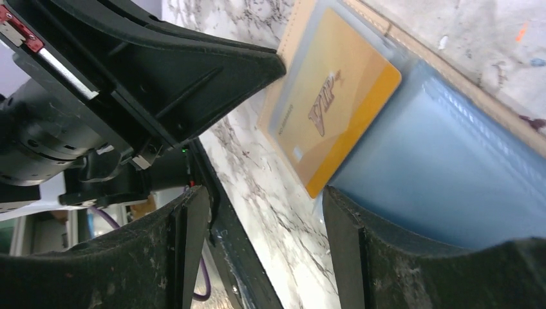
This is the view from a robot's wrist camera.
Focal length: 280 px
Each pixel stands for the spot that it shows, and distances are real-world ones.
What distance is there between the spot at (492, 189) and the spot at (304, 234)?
12.0 centimeters
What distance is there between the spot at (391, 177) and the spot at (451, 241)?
3.2 centimeters
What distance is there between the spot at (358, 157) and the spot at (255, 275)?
19.2 centimeters
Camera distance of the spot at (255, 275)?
27.2 centimeters
